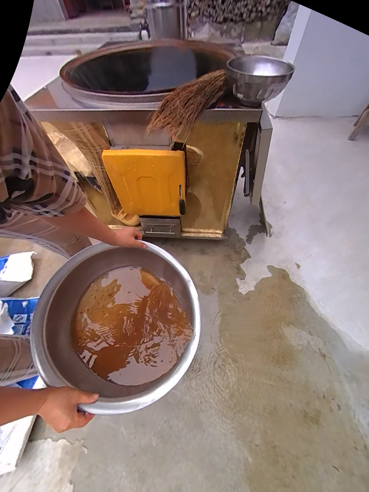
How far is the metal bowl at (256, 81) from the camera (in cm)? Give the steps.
Opposite edges: (226, 70), (294, 70)
True span ≈ 17.8 cm
Span in the image = 294 − 226 = 68 px
Focal length ≈ 180 px
Distance = focal length × true span ÷ span in the image = 180 × 17.8 ÷ 68 = 47.1 cm
